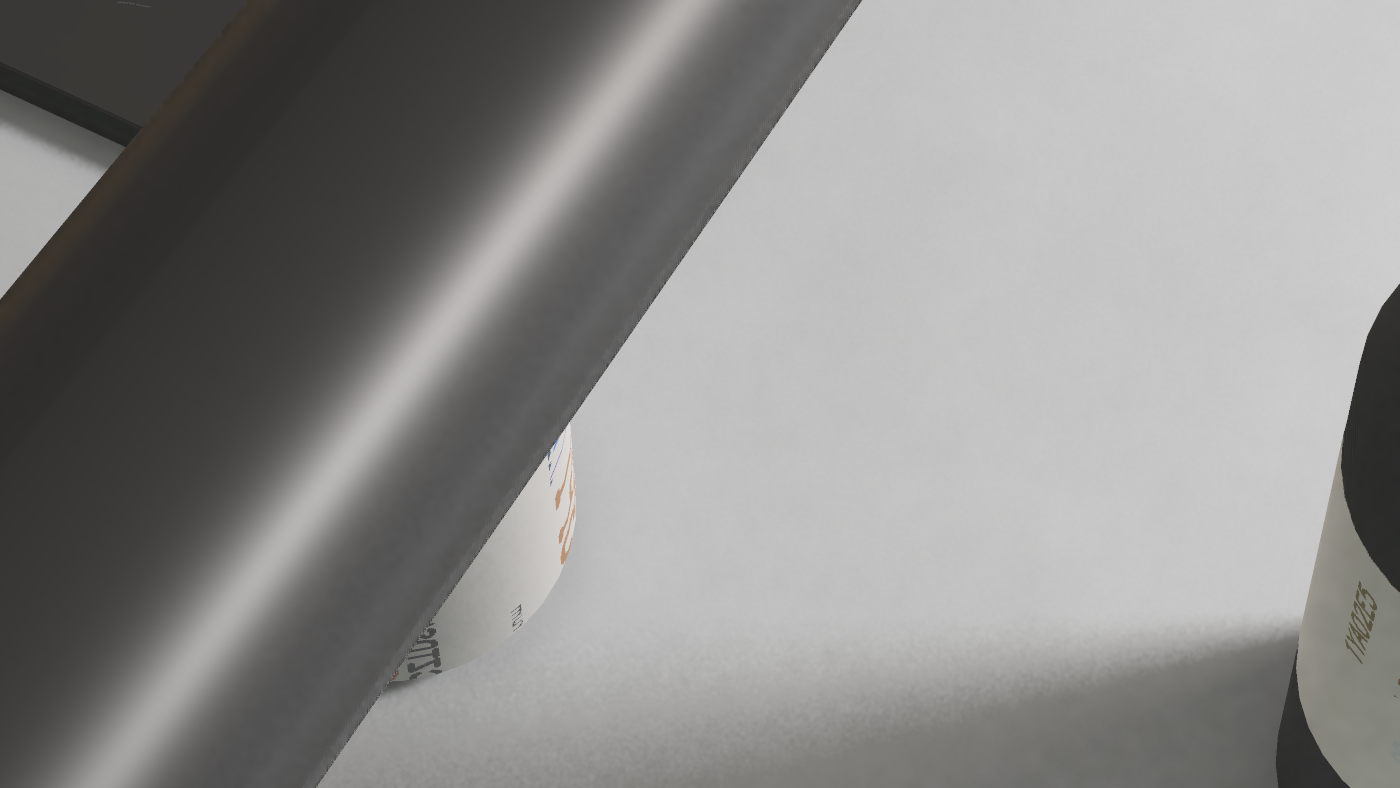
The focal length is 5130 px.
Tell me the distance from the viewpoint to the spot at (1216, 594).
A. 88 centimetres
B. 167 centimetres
A.
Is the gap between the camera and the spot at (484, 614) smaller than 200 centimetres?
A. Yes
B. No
A.
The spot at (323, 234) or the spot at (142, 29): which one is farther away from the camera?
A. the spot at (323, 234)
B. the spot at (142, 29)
B.
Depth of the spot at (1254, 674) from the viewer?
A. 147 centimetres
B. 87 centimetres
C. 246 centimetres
B.
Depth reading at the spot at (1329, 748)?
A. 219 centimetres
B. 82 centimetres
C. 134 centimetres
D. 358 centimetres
B.
